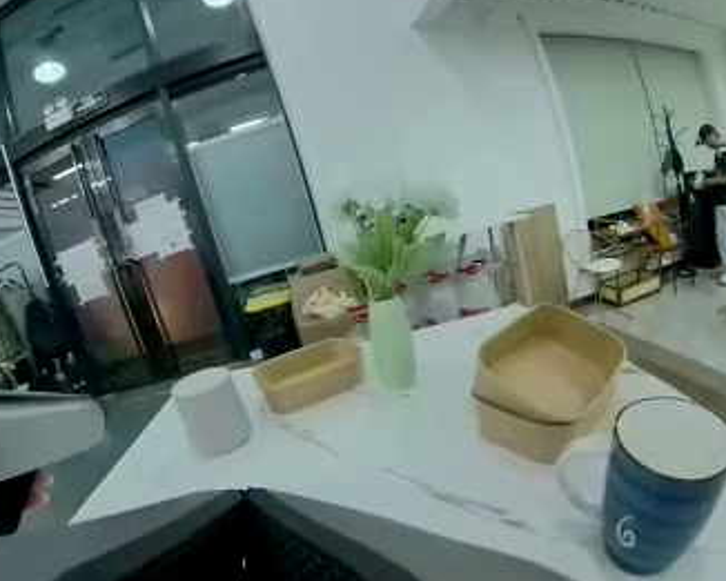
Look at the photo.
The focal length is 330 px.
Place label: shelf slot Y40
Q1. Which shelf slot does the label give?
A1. Slot Y40

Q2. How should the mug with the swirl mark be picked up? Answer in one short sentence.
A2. Grip it by its handle or around its body and keep it upright in case there is liquid inside.

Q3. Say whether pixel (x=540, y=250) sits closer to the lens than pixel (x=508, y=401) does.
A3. No.

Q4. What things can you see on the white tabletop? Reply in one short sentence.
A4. There are two mugs or cups, some open-topped boxes and a vase of flowers.

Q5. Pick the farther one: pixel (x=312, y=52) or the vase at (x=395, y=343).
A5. pixel (x=312, y=52)

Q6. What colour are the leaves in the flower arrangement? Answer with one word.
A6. Green

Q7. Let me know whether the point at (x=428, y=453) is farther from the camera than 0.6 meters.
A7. No.

